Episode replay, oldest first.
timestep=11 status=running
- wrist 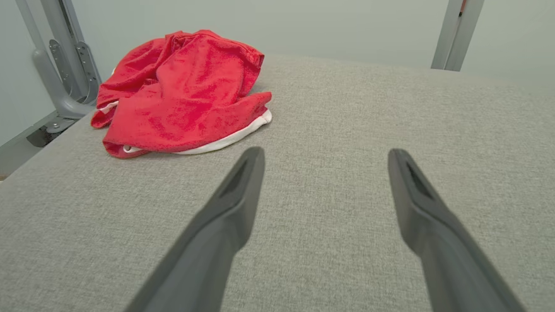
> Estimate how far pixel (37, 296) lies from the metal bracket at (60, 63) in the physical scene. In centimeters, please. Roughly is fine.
91 centimetres
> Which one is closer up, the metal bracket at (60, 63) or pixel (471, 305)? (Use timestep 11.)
pixel (471, 305)
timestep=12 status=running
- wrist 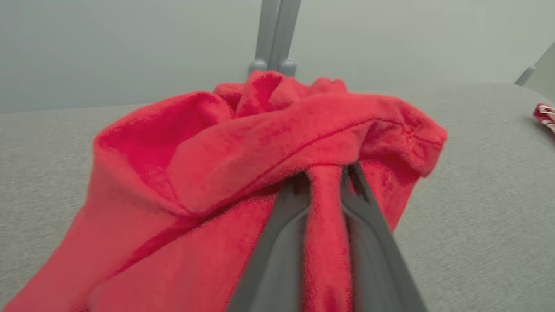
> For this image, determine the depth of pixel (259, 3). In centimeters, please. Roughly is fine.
57 centimetres
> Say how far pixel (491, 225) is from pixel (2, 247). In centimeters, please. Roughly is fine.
43 centimetres
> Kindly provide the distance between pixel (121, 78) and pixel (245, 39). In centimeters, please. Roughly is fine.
25 centimetres
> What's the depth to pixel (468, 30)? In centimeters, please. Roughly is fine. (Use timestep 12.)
77 centimetres
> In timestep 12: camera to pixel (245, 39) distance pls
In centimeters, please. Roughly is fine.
62 centimetres
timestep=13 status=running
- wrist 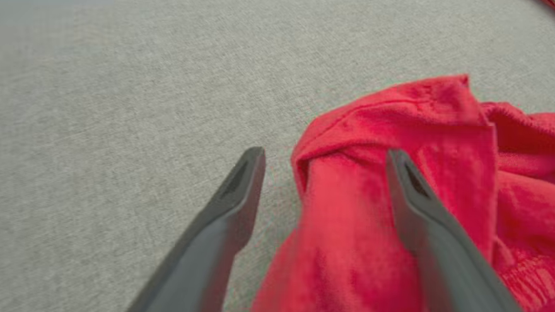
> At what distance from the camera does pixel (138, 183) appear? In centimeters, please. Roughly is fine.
16 centimetres
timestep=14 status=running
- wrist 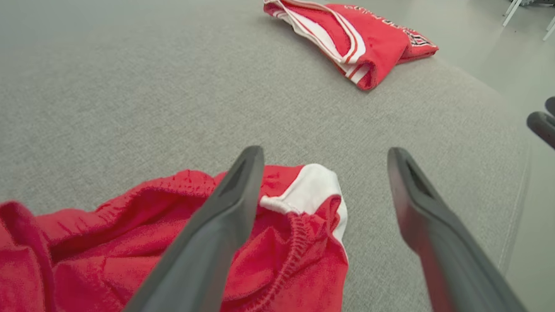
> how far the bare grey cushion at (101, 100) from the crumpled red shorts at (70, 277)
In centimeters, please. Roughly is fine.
18 centimetres
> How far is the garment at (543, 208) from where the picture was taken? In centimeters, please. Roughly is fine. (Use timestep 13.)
11 centimetres
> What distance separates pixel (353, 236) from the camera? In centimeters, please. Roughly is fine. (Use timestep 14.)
22 centimetres
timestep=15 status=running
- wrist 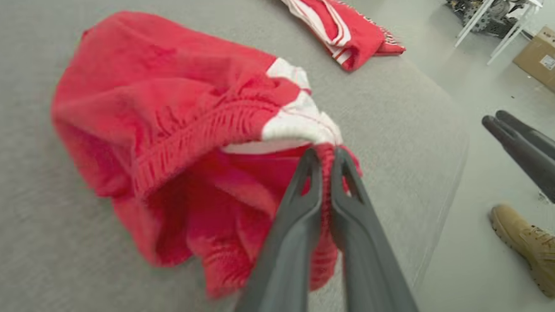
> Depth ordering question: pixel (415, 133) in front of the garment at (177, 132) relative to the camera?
no
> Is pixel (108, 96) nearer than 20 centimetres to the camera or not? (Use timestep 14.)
no
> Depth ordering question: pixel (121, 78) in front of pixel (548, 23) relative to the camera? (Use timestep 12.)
yes
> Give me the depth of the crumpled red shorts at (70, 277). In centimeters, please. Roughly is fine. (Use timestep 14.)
13 centimetres
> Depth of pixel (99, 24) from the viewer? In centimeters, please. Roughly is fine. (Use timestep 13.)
24 centimetres
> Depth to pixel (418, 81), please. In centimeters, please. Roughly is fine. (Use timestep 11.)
40 centimetres
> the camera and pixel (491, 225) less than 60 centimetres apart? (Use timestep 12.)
yes
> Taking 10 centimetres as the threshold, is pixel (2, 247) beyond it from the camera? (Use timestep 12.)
yes
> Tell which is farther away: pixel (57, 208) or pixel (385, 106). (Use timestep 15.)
pixel (385, 106)
